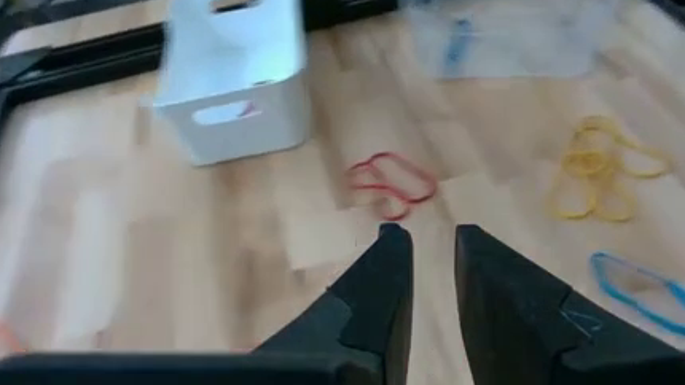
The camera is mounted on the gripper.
For the fingertips to be even with the white basket at [231, 104], the arm must advance three hundred twenty millimetres.
Relative to the end effector, the white basket at [231, 104] falls on the left.
